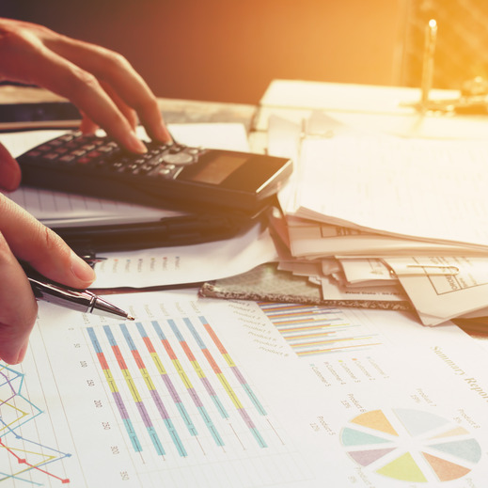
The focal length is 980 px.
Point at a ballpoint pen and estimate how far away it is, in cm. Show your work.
Pixel: (71, 297)
Edge pixels: (22, 266), (134, 319)
Size in pixels = √((134 − 22)² + (319 − 266)²) = 124 px
Real size ≈ 5.0 cm
Depth = focal length × real size / size in pixels = 980 × 5.0 / 124 = 39.5 cm
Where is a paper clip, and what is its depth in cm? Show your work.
Pixel: (428, 271)
Edge pixels: (393, 271), (459, 271)
Size in pixels = 459 − 393 = 66 px
Real size ≈ 3.0 cm
Depth = focal length × real size / size in pixels = 980 × 3.0 / 66 = 44.5 cm
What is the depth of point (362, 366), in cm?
40.8
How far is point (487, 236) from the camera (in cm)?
46.6
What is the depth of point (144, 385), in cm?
39.9
